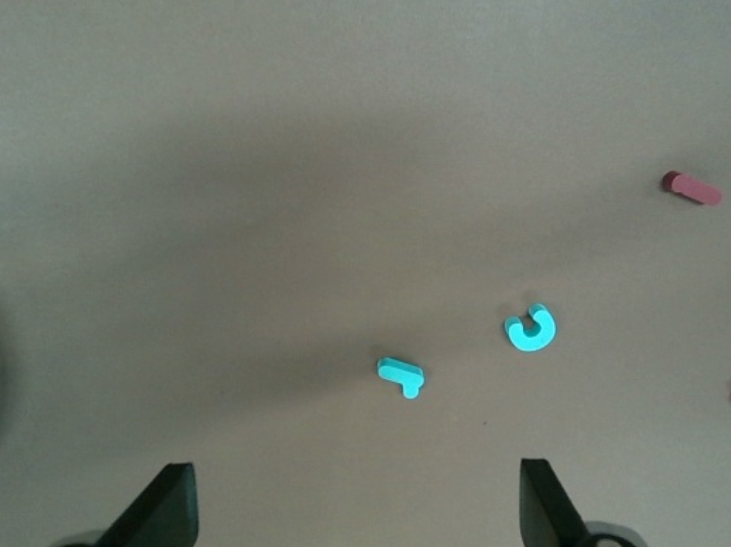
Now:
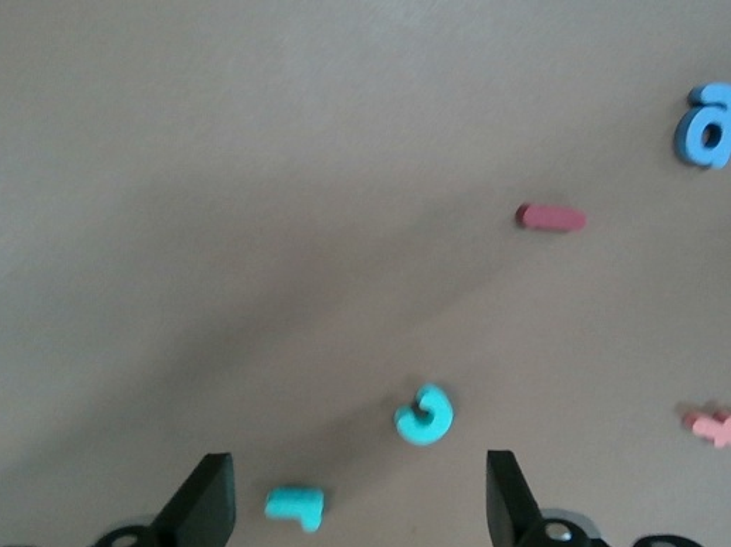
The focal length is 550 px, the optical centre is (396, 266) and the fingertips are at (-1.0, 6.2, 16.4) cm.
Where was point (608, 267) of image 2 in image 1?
[721, 245]
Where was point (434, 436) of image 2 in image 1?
[535, 346]
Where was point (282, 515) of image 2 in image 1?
[390, 378]
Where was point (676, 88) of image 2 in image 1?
out of view
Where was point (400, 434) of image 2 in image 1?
[508, 338]
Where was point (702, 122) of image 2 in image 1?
out of view
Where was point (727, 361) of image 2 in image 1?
out of view
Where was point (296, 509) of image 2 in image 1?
[401, 377]
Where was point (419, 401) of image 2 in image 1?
[531, 315]
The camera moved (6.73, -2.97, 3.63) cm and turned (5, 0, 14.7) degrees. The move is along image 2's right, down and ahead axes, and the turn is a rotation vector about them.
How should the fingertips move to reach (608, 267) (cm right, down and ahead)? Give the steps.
In image 1: (721, 245)
Lens distortion: small
With the camera's turn undone = (721, 245) rotated by (-5, 0, -14.7) degrees = (709, 211)
Shift in x = 709 - 608 = 101 px
Pixels from centre = 709 - 396 = 313 px
Depth = (focal length × move right - pixels from centre × move ahead) / shift = (550 × 6.73 - 313 × 3.63) / 101 = (3701.5 - 1136.19) / 101 = 2565.31 / 101 = 25.4 cm
Right of the camera = (x - centre x) × depth / focal length = (608 - 396) × 25.4 / 550 = 9.8 cm
Down from the camera = (y - centre y) × depth / focal length = (267 - 266) × 25.4 / 550 = 0.0 cm
Offset = (right, down, depth) - fingertips = (9.8, 0.0, 25.4) - (-1.0, 6.2, 16.4) = (10.8, -6.2, 9.0) cm
Between the fingers? no
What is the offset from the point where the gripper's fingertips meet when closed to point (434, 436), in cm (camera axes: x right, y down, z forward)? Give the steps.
In image 1: (535, 346)
Lens distortion: small
With the camera's turn undone = (535, 346) rotated by (-5, 0, -14.7) degrees = (559, 356)
Shift in x = 559 - 434 = 125 px
Pixels from centre = 559 - 396 = 163 px
Depth = (focal length × move right - pixels from centre × move ahead) / shift = (550 × 6.73 - 163 × 3.63) / 125 = (3701.5 - 591.69) / 125 = 3109.81 / 125 = 24.9 cm
Right of the camera = (x - centre x) × depth / focal length = (434 - 396) × 24.9 / 550 = 1.7 cm
Down from the camera = (y - centre y) × depth / focal length = (436 - 266) × 24.9 / 550 = 7.7 cm
Offset = (right, down, depth) - fingertips = (1.7, 7.7, 24.9) - (-1.0, 6.2, 16.4) = (2.7, 1.5, 8.5) cm
Between the fingers? no
